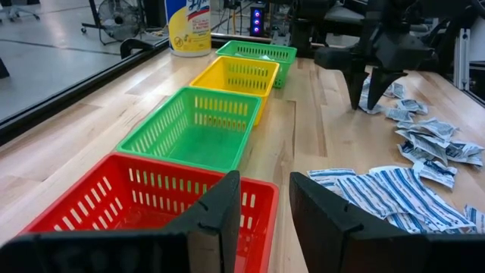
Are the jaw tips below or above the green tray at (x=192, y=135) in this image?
The jaw tips appear below the green tray at (x=192, y=135) in the image.
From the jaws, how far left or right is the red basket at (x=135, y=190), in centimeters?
Roughly 12.1 centimeters left.
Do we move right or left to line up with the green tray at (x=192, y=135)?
For the green tray at (x=192, y=135), it's left.
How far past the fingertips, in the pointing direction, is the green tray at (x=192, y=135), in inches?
Looks like 9.9 inches.
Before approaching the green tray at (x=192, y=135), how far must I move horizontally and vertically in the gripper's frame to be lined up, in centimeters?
Move 8.8 centimeters left and 6.5 centimeters down.
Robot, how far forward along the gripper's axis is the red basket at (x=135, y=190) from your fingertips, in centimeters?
Estimated 11.8 centimeters.
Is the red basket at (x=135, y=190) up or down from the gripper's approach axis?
Go down.
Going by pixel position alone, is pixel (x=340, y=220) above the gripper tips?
No.
